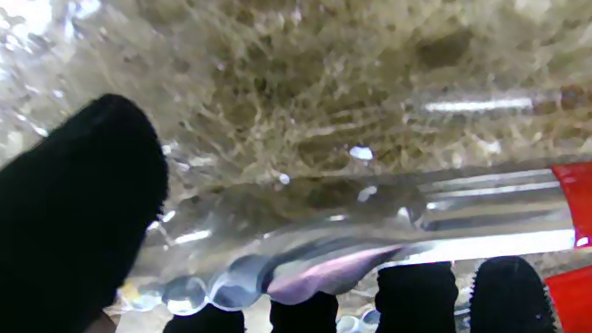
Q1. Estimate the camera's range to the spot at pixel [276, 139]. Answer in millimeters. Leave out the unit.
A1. 130

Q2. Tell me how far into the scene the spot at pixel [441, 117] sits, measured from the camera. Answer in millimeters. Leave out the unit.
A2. 125

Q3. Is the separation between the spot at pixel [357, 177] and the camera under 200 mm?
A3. Yep.

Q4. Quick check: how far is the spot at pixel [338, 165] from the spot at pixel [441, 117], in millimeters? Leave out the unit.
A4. 29

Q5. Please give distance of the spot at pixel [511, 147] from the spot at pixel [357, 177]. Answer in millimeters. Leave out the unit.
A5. 41

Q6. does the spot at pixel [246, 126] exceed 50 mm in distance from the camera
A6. Yep.

